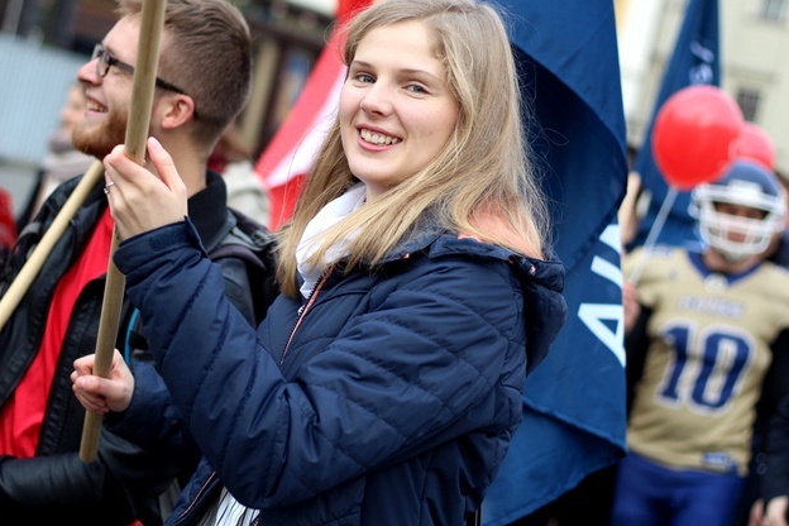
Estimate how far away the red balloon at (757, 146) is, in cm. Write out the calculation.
Opposite edges: (736, 144), (775, 157)
True size ~ 24.9 cm
Size in the image = sqrt((775 - 736)**2 + (157 - 144)**2) = 41 px
Focal length ~ 1180 px
Depth = focal length * true size / size in the image = 1180 * 24.9 / 41 = 716.6 cm
